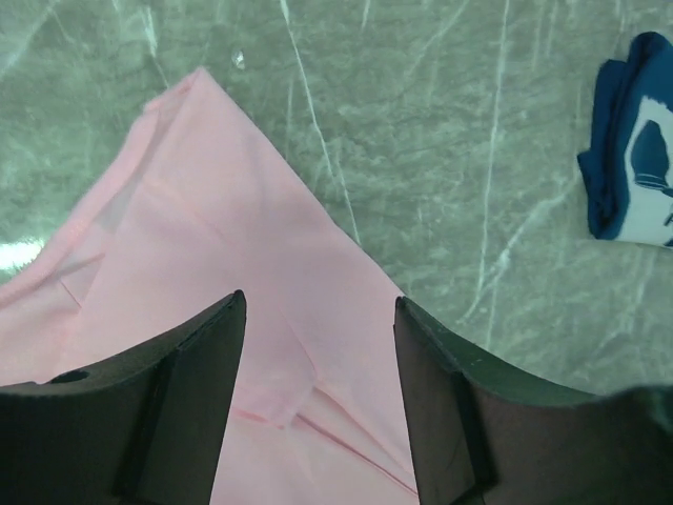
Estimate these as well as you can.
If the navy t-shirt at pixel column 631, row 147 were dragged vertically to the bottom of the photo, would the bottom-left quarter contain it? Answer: no
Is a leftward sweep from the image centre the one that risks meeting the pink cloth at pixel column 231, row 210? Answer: yes
